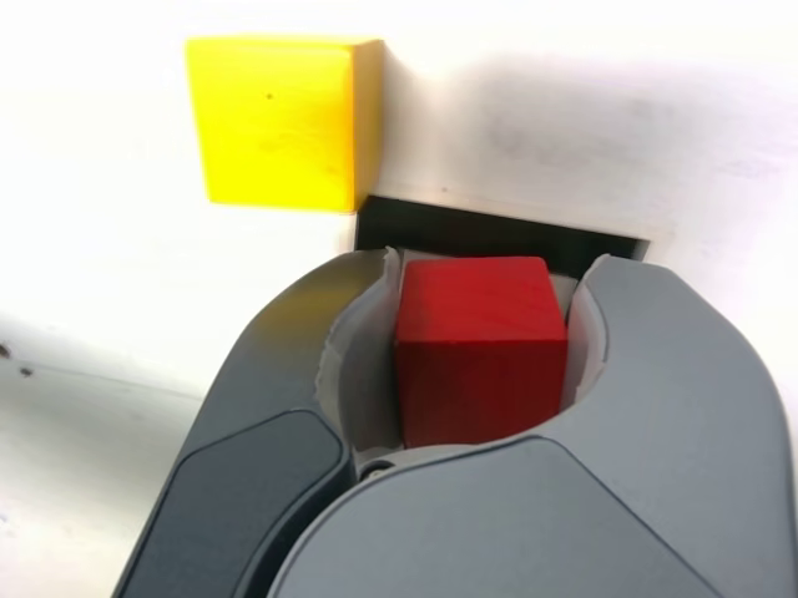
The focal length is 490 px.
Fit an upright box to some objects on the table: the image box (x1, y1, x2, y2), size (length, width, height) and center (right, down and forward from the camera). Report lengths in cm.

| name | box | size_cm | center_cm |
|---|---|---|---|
| yellow cube | [187, 36, 384, 212] | [4.1, 3.9, 4.0] | [-2.6, -5.1, 13.3] |

